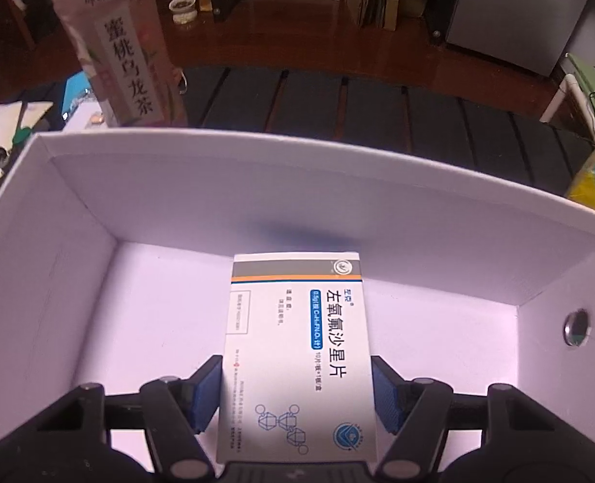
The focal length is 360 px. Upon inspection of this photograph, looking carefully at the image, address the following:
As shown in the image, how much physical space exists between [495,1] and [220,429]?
1.544 metres

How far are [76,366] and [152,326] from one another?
5.9cm

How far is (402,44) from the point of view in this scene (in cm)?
127.6

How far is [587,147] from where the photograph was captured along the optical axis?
307 millimetres

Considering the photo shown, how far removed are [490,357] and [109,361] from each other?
24.0cm

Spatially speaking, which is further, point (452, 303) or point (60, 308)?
point (452, 303)

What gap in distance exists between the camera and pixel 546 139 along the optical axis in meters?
0.306

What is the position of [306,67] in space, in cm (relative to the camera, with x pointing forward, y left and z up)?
(117.9, -3.3, 62.3)

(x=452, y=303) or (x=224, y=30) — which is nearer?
(x=452, y=303)

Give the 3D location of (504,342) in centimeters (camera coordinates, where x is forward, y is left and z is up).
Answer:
(20.0, -13.4, -6.2)

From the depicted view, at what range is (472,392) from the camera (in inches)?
7.31

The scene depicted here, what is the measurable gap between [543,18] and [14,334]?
1670mm

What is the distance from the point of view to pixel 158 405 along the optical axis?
0.075 meters

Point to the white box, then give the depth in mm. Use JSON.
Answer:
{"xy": [348, 160], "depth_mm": 132}

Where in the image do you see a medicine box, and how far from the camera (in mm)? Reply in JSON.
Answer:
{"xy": [299, 354], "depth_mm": 129}

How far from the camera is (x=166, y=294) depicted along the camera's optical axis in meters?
0.215

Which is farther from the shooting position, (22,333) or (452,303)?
(452,303)

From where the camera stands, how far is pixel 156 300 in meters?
0.213

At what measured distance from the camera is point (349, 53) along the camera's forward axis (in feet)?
4.026
